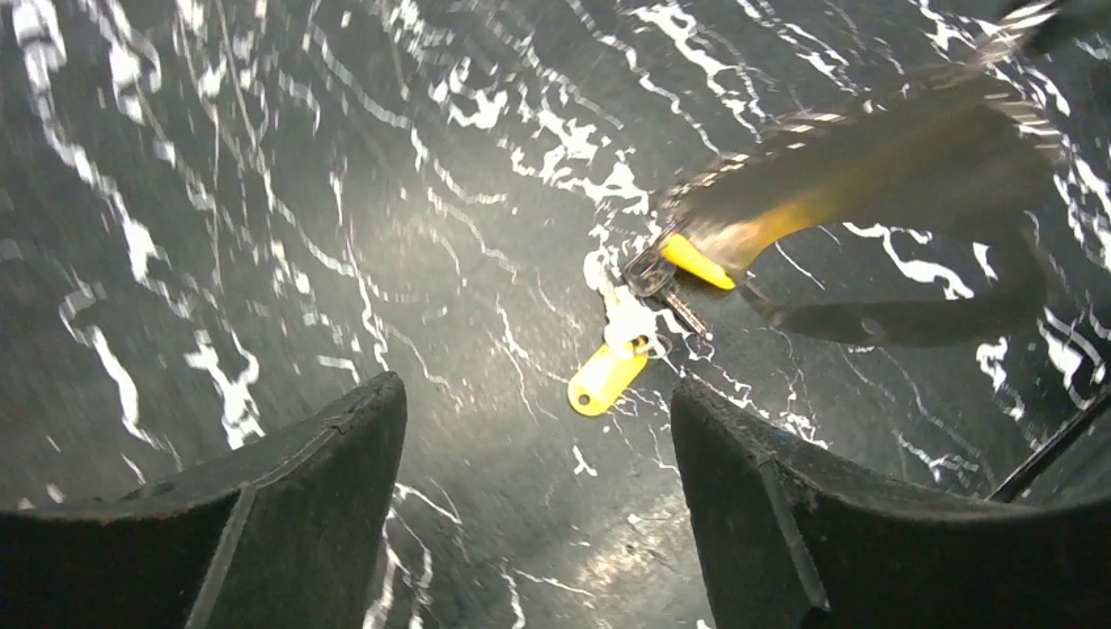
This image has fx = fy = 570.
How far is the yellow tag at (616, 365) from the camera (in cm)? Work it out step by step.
Real size ~ 4.8 cm
Edges: (574, 408), (641, 341)
Apparent size = sqrt((641 - 574)**2 + (408 - 341)**2) = 95 px
Depth = focal length * real size / apparent size = 570 * 4.8 / 95 = 28.8 cm
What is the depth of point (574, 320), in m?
0.29
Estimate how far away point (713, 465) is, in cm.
11.4
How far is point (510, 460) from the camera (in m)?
0.27
